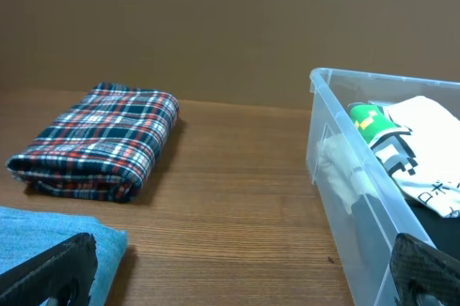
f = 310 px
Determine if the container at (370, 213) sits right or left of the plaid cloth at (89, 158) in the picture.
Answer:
right
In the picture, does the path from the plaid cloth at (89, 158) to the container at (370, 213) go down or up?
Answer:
down
